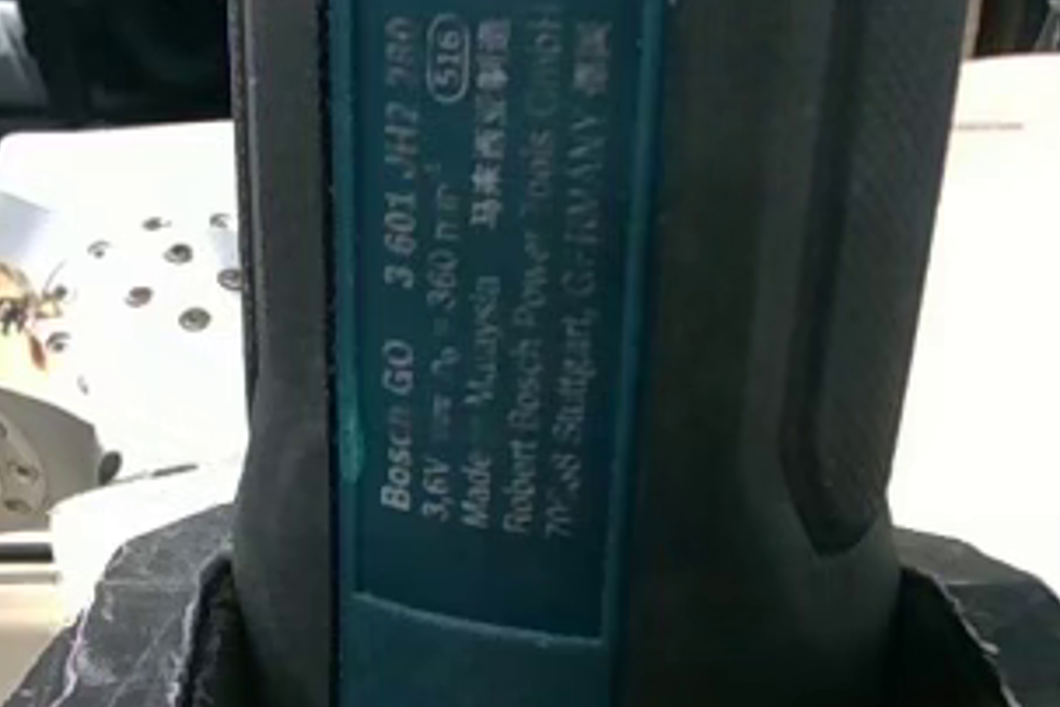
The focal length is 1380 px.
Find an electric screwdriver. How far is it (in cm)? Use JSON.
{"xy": [599, 54], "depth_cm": 5.8}
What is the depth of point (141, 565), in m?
0.08
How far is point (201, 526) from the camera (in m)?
0.08
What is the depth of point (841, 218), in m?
0.06
